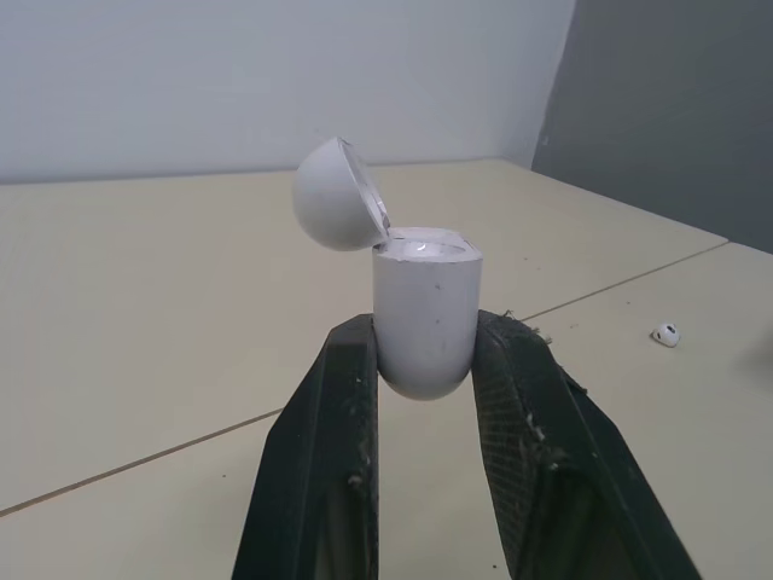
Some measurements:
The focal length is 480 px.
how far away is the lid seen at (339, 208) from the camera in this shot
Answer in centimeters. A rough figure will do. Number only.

8

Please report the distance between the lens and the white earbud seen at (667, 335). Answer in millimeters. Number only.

326

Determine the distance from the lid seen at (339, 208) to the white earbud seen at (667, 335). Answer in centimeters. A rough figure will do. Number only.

32

